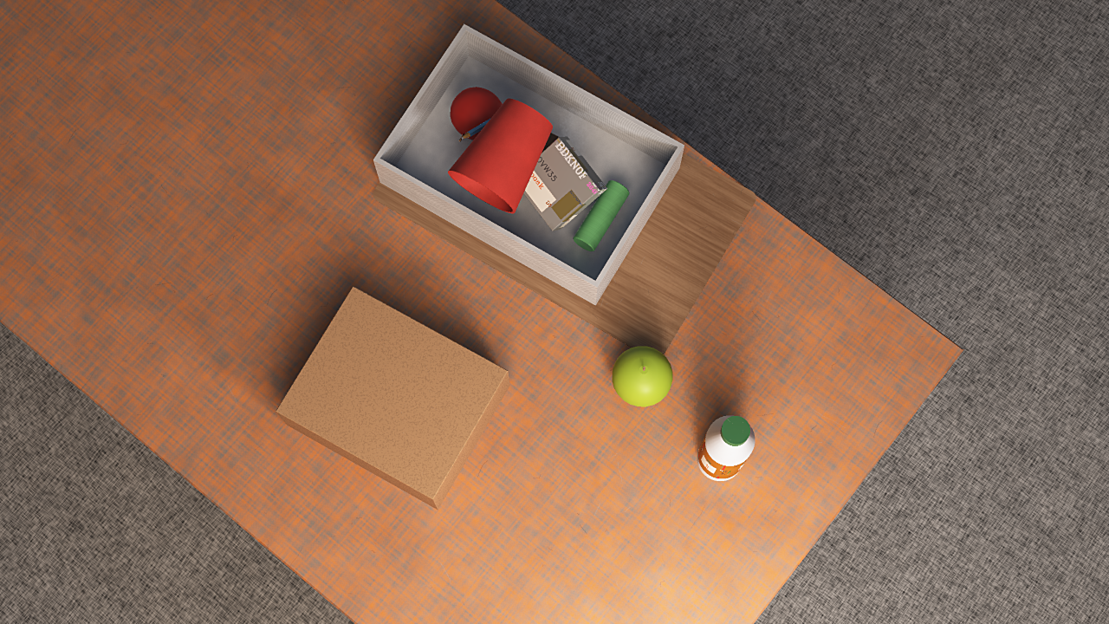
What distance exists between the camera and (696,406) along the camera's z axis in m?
1.820

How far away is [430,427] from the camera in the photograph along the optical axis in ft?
5.691

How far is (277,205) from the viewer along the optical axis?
188.6cm

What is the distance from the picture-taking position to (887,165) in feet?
8.349

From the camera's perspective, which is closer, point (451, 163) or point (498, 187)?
point (498, 187)

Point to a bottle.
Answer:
(725, 447)

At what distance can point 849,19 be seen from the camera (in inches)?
102.92

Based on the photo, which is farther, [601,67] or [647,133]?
[601,67]

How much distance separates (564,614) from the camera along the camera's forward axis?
69.15 inches

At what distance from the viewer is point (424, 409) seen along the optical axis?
1740 millimetres

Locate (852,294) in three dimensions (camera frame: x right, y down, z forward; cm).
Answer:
(35.1, -2.1, 185.7)

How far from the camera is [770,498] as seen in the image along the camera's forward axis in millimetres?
1791

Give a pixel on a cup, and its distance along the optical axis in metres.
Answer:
(503, 155), 1.758 metres

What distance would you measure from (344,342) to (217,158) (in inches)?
12.31

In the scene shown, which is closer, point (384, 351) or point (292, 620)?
point (384, 351)

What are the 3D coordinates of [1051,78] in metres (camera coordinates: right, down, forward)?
(0.815, -0.383, 2.586)

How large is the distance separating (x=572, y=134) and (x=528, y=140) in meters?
0.147

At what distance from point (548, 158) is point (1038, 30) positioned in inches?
46.17

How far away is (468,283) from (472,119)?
193 millimetres
